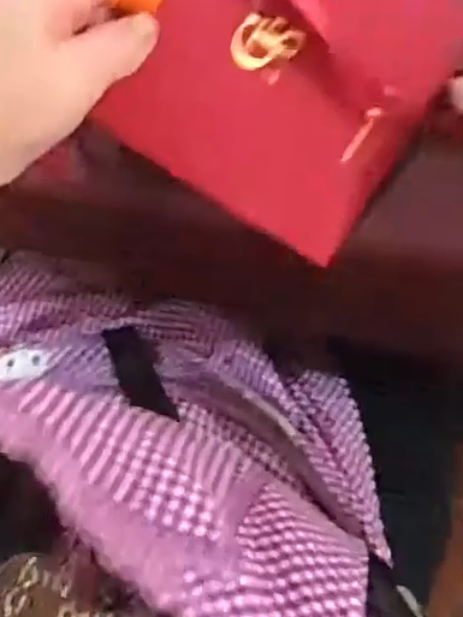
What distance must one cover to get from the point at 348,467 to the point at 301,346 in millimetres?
231

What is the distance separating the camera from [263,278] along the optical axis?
0.756 m

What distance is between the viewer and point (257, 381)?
55.2 centimetres

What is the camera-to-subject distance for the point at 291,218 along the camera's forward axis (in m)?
0.361

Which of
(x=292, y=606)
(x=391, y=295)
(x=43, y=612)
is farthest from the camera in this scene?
(x=391, y=295)

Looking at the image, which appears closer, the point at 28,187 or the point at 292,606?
the point at 292,606

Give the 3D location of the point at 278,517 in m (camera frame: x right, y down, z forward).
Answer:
(0.017, 0.084, 0.317)

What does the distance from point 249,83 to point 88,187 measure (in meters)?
0.436

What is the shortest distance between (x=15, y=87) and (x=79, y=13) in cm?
4.4

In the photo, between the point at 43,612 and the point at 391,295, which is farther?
the point at 391,295

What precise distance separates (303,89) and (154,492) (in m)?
0.191

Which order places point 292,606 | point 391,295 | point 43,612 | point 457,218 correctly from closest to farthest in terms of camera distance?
1. point 43,612
2. point 292,606
3. point 457,218
4. point 391,295

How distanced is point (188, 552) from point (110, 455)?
0.166 ft

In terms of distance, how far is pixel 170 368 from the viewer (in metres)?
0.485

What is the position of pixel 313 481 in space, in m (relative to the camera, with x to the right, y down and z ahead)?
(0.046, 0.100, 0.461)

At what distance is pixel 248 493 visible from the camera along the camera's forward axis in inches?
12.97

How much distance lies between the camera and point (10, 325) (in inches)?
21.09

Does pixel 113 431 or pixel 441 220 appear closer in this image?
pixel 113 431

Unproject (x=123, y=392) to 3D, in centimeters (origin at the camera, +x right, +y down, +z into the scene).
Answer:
(-6.6, 5.0, 44.8)

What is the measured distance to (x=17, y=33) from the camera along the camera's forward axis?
0.256 meters

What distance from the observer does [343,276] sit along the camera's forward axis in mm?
723

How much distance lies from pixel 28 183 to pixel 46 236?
63 millimetres

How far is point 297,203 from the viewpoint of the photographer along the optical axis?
0.360 metres
